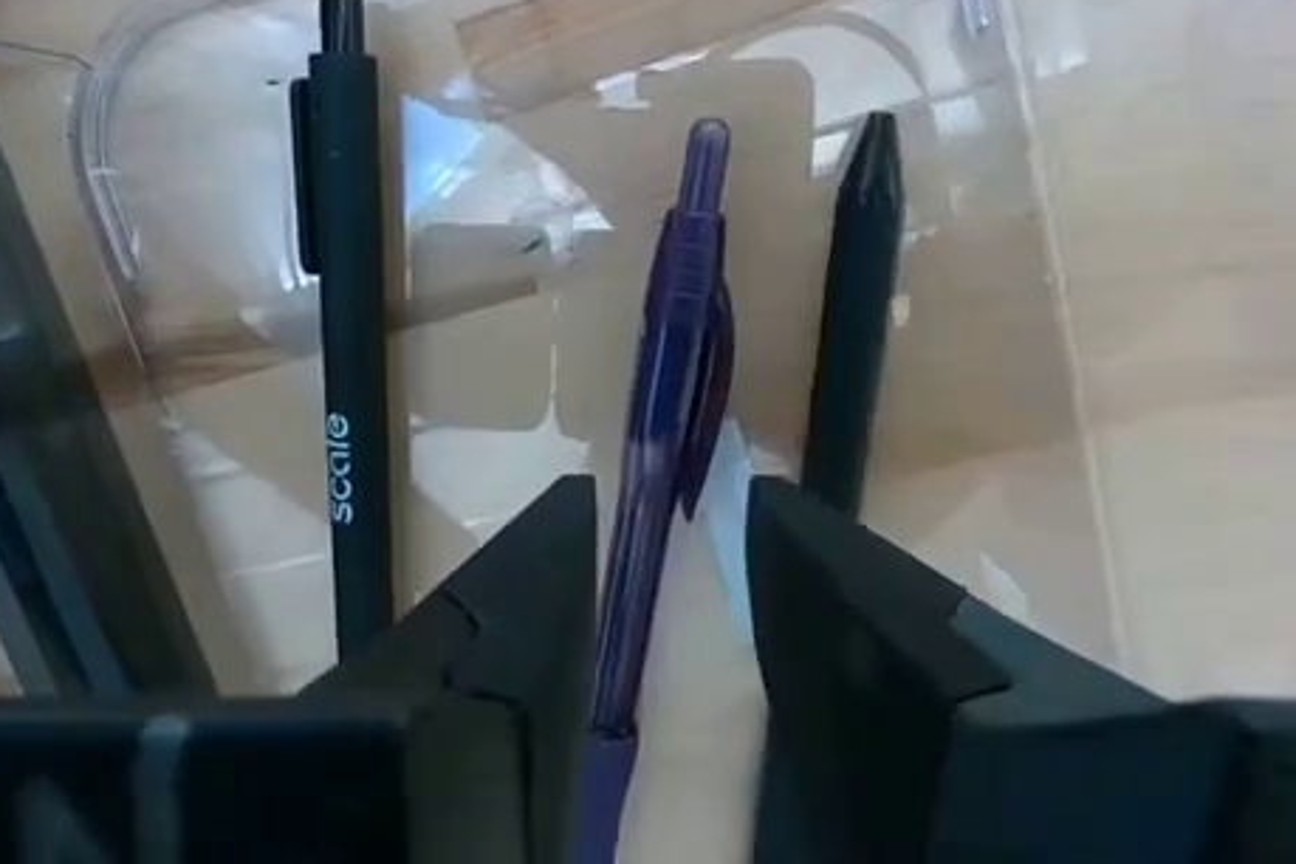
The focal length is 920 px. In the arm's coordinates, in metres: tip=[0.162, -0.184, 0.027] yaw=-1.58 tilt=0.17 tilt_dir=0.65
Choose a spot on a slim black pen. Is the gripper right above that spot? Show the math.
Slim black pen: pixel (868, 201)
Spot straight below the gripper: (690, 444)
Error right in the picture ~ 0.026 m
Error up in the picture ~ 0.036 m
Picture right, in the arm's axes = (cos(yaw), sin(yaw)) = (cos(-1.58), sin(-1.58)) = (-0.009, -1.000)
Picture up, in the arm's axes = (-sin(yaw), cos(yaw)) = (1.000, -0.009)
Move = error right * picture right + error up * picture up = 0.026 * (-0.009, -1.000) + 0.036 * (1.000, -0.009) = (0.036, -0.026) m
Target = tip + move = (0.162, -0.184) + (0.036, -0.026) = (0.198, -0.210) m
Distance to move = sqrt(0.036**2 + (-0.026)**2) = 0.044 m
Lined up (within 0.02 m)? 0.044 >= 0.02, so no
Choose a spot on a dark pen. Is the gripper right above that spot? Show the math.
Dark pen: pixel (681, 371)
Spot straight below the gripper: (690, 444)
Error right in the picture ~ -0.001 m
Error up in the picture ~ 0.011 m
Picture right, in the arm's axes = (cos(yaw), sin(yaw)) = (cos(-1.58), sin(-1.58)) = (-0.009, -1.000)
Picture up, in the arm's axes = (-sin(yaw), cos(yaw)) = (1.000, -0.009)
Move = error right * picture right + error up * picture up = -0.001 * (-0.009, -1.000) + 0.011 * (1.000, -0.009) = (0.011, 0.001) m
Target = tip + move = (0.162, -0.184) + (0.011, 0.001) = (0.173, -0.183) m
Distance to move = sqrt(0.011**2 + 0.001**2) = 0.011 m
Lined up (within 0.02 m)? 0.011 < 0.02, so yes
